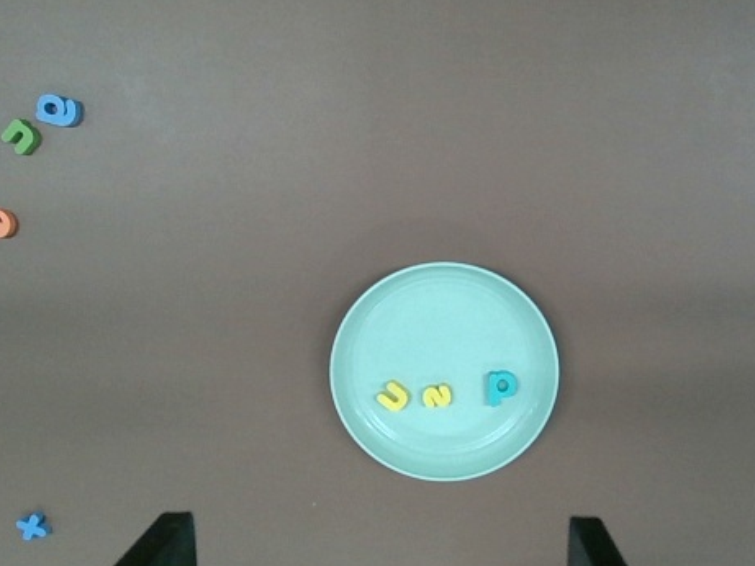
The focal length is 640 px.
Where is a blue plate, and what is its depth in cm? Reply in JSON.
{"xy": [446, 370], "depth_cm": 57.1}
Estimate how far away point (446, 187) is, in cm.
54.1
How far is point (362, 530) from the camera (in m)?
0.61
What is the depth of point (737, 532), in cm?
59.7
